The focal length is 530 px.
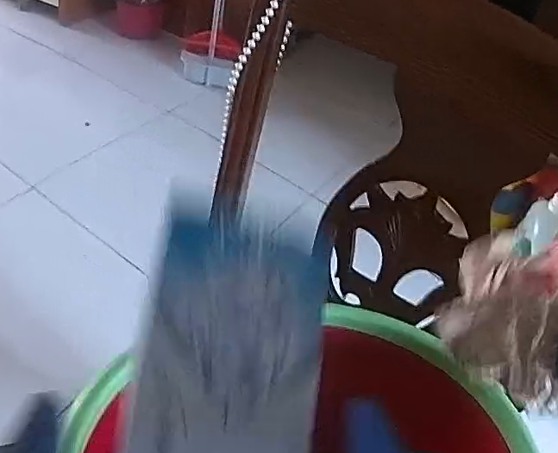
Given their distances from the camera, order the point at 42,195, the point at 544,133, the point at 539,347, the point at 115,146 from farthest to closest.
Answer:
the point at 115,146 → the point at 42,195 → the point at 544,133 → the point at 539,347

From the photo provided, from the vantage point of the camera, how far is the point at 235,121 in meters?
0.469

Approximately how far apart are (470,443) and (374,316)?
3.69 inches

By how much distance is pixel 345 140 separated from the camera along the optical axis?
6.248 feet

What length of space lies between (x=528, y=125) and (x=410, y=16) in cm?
12.3

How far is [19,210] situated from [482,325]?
4.565 feet

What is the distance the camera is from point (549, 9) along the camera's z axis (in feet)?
7.814

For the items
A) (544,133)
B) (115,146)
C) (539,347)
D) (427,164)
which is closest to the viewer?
(539,347)

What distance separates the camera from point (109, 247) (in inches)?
51.53

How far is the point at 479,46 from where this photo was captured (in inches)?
14.75

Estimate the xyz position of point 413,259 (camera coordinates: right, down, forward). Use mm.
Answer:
(121, 28, 468)

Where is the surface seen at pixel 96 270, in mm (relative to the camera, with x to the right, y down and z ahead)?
(-445, 106, 1243)

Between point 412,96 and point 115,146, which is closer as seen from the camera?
point 412,96

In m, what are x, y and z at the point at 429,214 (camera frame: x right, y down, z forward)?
(0.131, -0.012, 0.449)

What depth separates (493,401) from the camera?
0.866ft

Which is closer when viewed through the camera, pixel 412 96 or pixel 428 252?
pixel 412 96

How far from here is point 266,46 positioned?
43.1 cm

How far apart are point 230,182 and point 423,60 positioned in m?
0.213

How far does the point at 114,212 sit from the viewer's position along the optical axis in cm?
139.8

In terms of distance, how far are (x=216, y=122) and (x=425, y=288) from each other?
142.0 centimetres

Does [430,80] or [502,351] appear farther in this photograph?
[430,80]

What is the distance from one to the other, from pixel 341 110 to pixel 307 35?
0.641m

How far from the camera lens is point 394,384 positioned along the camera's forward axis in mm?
302
